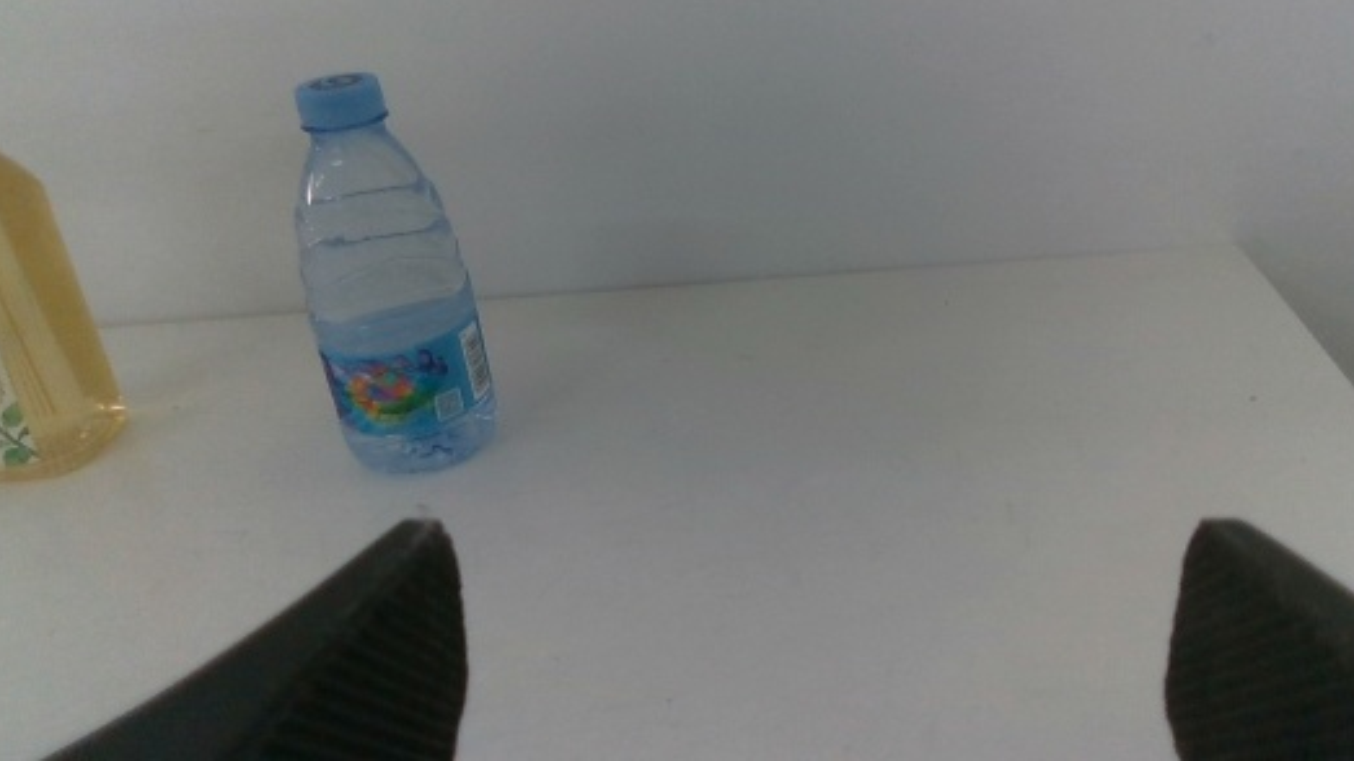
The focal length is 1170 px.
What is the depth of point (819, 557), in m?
0.43
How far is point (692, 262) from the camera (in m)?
0.66
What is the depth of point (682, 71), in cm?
61.1
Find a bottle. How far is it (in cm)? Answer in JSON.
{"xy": [384, 273], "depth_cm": 47.5}
